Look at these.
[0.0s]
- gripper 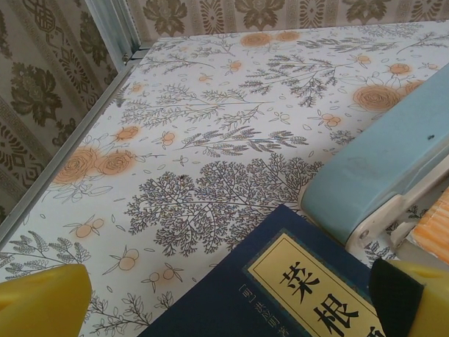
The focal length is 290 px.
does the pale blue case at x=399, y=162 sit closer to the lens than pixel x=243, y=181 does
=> Yes
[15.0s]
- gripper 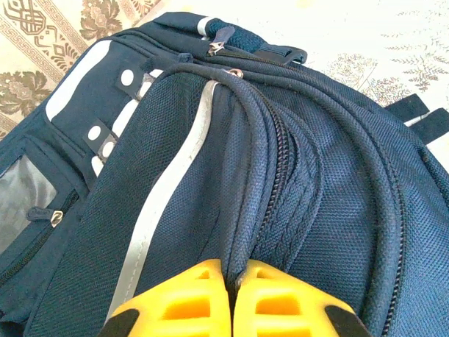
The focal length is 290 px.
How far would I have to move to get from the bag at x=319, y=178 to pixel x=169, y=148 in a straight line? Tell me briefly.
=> Close to 7.0cm.
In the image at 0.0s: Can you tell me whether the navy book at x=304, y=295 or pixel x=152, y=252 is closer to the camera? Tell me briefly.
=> The navy book at x=304, y=295 is nearer the lens.
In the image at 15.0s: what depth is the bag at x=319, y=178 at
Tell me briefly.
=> The depth is 10.0cm.
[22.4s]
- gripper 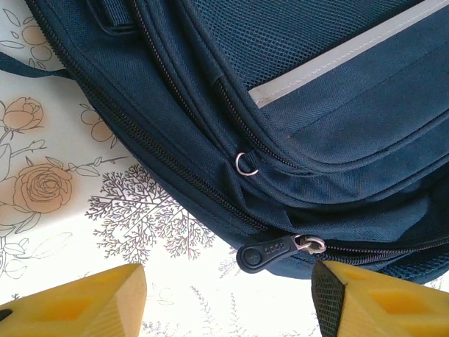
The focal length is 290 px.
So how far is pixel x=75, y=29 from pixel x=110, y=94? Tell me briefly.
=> Straight line: 3.0cm.
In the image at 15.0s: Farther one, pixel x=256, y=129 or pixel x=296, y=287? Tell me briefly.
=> Pixel x=256, y=129, it's more distant.
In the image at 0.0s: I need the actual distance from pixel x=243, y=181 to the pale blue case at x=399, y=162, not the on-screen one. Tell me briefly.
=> Just about 10.5cm.
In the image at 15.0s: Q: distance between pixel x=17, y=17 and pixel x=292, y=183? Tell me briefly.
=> Estimated: 38.1cm.
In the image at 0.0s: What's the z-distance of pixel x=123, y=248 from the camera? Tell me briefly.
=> Close to 19.3cm.
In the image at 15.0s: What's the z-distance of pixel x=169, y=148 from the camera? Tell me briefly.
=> About 13.5cm.
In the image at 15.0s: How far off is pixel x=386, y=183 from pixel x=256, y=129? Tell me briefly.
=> 4.7cm
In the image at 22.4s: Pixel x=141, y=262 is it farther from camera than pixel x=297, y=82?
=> Yes
